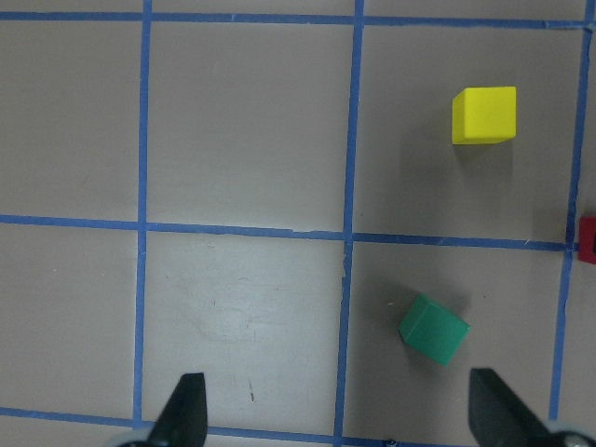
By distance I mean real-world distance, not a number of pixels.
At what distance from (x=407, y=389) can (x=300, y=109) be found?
0.341 meters

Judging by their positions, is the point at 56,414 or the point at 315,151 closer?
the point at 315,151

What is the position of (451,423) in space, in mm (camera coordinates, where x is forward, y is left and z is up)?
(493, -171, -230)

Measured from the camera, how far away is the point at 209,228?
1.631 feet

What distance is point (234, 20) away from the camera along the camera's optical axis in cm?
48.1

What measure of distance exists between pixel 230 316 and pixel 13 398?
11.51 inches

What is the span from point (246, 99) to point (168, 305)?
25.6 centimetres

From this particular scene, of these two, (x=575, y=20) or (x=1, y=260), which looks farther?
(x=1, y=260)

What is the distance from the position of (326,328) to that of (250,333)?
88 millimetres

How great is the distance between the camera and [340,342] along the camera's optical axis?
1.624 feet

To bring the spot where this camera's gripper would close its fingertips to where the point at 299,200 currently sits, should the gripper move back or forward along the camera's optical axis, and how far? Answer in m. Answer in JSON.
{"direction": "forward", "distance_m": 0.328}

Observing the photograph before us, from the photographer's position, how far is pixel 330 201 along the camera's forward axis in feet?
1.596

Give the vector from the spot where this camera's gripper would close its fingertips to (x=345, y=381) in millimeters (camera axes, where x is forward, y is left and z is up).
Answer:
(337, -39, -125)

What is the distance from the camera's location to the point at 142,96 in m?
0.493

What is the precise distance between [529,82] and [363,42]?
0.184 metres

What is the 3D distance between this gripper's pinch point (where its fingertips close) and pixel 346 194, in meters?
0.339

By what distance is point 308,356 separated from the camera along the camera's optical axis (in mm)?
498

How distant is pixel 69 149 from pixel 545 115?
0.537 meters

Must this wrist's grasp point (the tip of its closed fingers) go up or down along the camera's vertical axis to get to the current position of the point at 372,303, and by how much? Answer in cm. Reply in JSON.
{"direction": "down", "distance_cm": 3.3}

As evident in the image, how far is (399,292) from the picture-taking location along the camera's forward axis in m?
0.487

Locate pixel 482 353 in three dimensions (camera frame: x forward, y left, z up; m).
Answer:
(0.485, -0.204, -0.147)

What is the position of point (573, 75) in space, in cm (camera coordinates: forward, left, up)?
(46.2, -29.2, 15.8)

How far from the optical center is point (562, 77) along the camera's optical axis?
462mm

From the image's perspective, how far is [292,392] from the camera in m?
0.502

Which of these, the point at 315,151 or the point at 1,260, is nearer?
the point at 315,151
